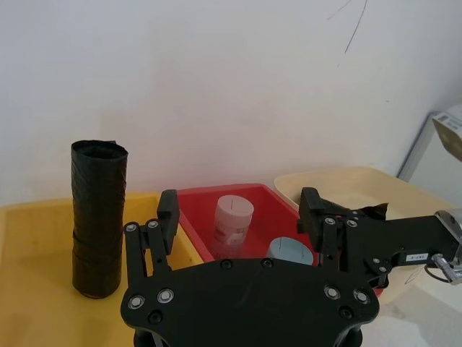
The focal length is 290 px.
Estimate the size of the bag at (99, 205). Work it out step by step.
Real size ~ 16.7 cm
Endpoints: (99, 141), (99, 298)
Size in pixels = 298 - 141 = 157 px
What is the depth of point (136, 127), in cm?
37.2
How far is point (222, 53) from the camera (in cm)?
40.0
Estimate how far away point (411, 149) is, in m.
0.909
